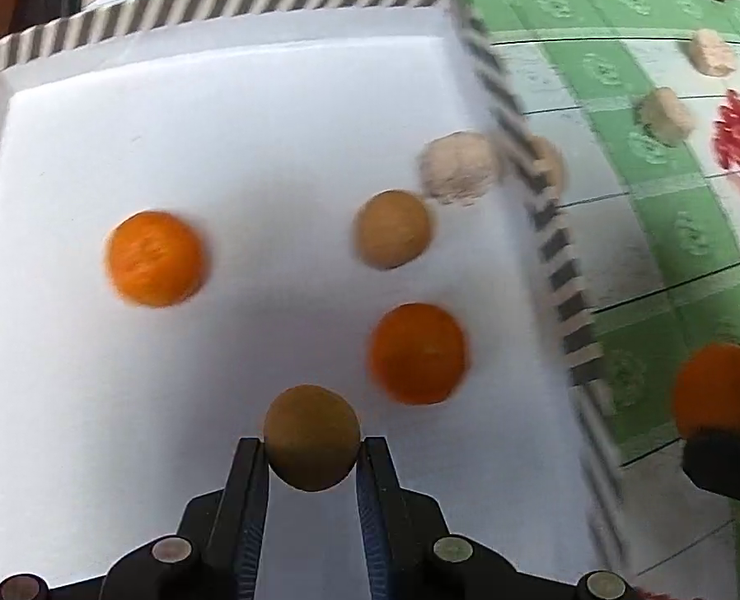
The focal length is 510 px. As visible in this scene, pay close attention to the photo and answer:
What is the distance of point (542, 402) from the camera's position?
17.3cm

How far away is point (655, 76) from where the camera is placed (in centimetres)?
23.2

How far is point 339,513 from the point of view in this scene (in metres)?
0.155

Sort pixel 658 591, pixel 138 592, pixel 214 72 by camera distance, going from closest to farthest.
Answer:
pixel 138 592
pixel 658 591
pixel 214 72

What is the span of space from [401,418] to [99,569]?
0.119 meters

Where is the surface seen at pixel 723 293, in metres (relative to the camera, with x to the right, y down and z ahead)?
(0.166, -0.005, 0.196)

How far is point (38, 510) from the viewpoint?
0.460 feet

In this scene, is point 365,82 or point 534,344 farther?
point 365,82

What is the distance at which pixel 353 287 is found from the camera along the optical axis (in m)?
0.180

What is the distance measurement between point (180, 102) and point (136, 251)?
8.9 centimetres

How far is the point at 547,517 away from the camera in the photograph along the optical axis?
16.1 cm

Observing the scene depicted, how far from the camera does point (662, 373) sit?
0.183 metres

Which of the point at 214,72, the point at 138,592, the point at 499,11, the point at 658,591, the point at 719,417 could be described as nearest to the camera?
the point at 138,592

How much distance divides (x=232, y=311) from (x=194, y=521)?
0.316 feet

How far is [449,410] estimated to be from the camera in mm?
169

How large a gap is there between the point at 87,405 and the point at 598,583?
163 mm

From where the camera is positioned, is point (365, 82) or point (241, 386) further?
point (365, 82)

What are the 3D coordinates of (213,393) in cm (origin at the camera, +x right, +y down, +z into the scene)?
(-5.2, 3.2, 16.3)

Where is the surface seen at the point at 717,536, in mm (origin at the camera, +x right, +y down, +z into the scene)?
(152, 96, 162)

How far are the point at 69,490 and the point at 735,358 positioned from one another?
0.211 metres

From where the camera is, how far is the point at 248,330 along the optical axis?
17.1cm

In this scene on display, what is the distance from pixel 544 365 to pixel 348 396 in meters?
0.072

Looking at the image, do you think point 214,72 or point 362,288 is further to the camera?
point 214,72
